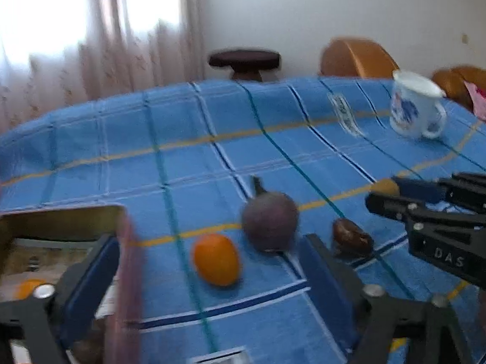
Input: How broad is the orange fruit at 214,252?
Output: 31 mm.
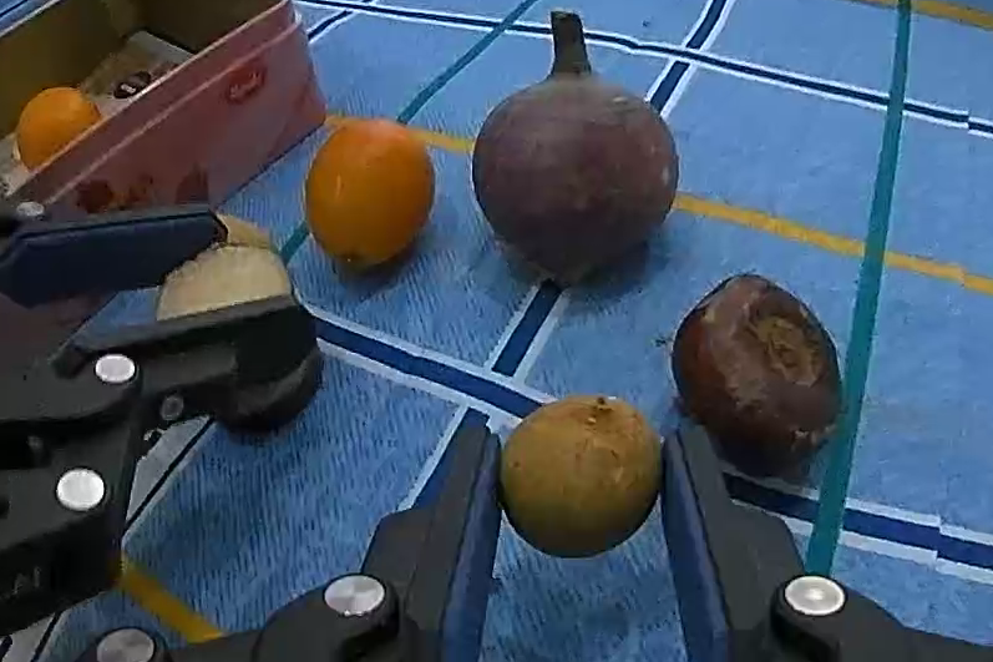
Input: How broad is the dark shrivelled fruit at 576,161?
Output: 46 mm.
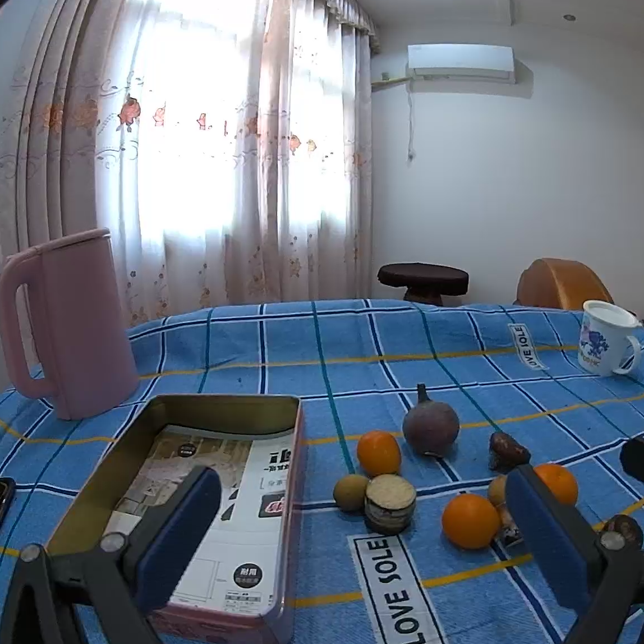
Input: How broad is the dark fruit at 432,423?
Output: 47 mm.
